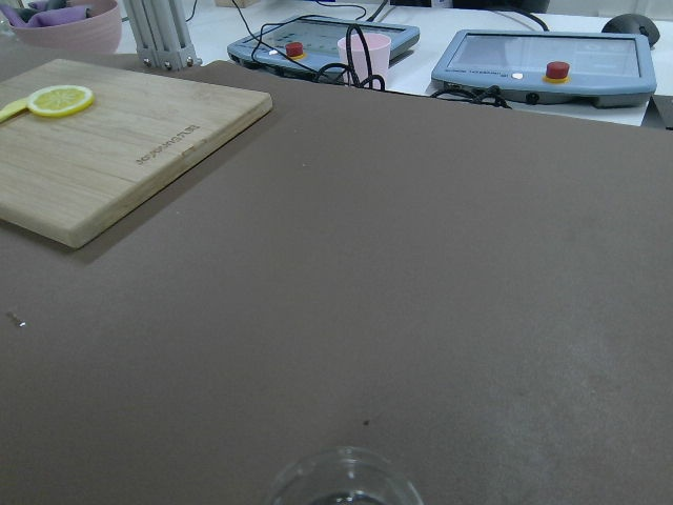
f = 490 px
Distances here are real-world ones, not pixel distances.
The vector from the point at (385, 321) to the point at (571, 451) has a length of 106 millimetres.
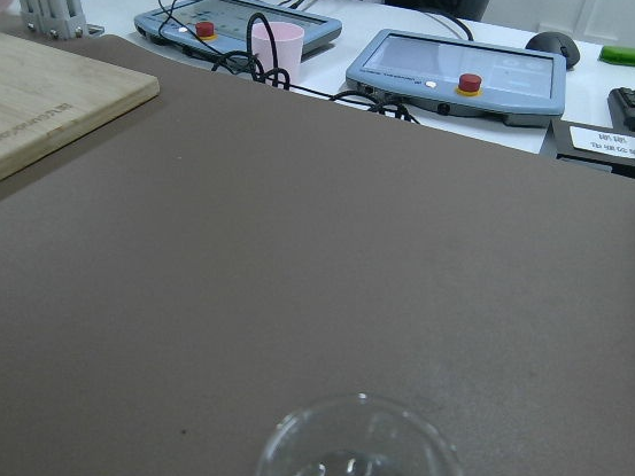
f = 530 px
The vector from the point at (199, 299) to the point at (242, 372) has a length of 56 millimetres.
